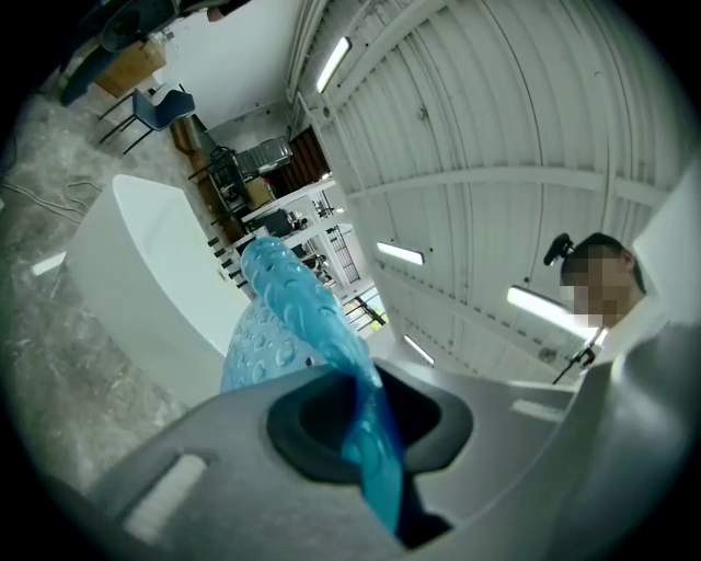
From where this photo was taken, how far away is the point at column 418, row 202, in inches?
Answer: About 86.9 inches.
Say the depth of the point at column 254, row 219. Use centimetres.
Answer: About 336.3 centimetres.
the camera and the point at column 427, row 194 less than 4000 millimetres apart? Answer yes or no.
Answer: Yes.
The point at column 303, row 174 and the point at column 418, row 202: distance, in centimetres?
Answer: About 350.8 centimetres.
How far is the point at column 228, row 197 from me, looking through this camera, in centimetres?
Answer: About 280.5 centimetres.
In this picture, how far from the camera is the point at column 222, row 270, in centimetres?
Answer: About 111.7 centimetres.
